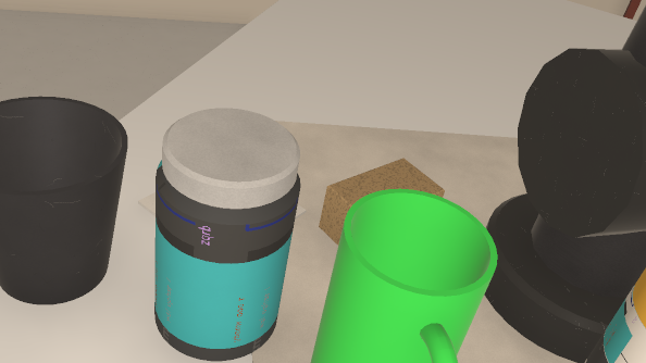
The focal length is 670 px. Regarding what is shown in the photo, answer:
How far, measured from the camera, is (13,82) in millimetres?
2069

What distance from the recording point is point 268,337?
0.356 m

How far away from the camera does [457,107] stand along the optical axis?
0.613m

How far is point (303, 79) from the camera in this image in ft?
1.991

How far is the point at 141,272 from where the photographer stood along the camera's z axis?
391 mm

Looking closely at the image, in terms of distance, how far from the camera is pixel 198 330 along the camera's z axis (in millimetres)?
328

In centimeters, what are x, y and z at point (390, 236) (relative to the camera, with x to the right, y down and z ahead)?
(3.3, 2.7, 32.3)

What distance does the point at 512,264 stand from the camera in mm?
394

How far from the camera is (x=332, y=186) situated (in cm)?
42.4

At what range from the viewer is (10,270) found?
341mm
